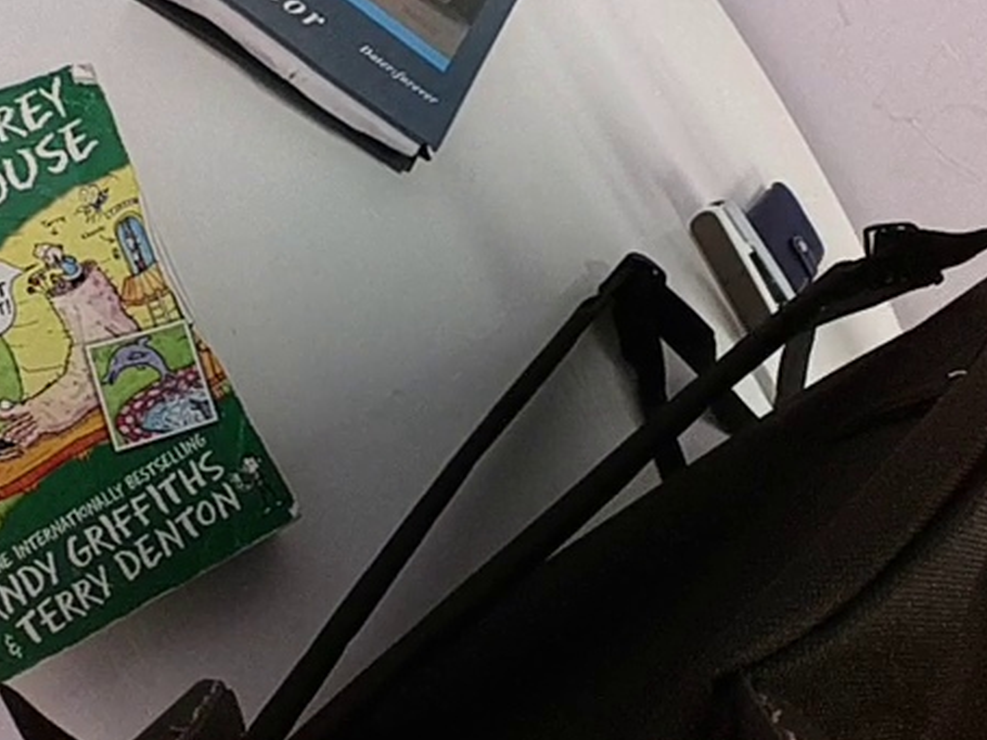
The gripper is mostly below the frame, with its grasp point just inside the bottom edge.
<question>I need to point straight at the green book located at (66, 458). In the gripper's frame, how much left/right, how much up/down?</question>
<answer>Go 139 mm to the left and 38 mm down.</answer>
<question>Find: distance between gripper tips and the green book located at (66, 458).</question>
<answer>The gap is 182 mm.</answer>
